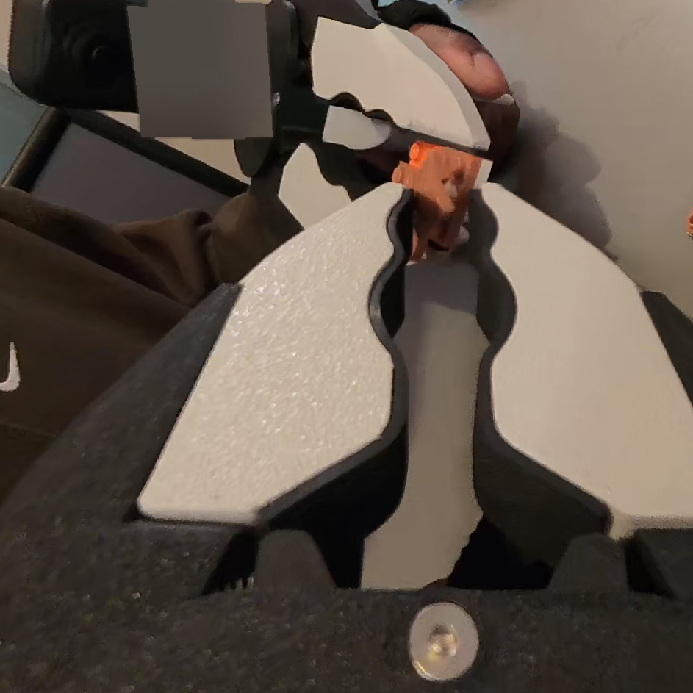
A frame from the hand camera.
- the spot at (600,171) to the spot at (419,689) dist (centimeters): 20.2
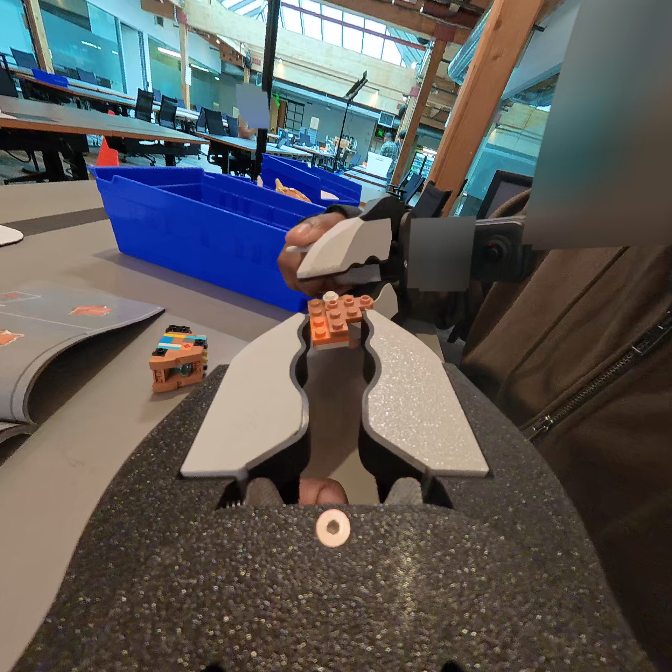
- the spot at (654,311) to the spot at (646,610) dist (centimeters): 17.2
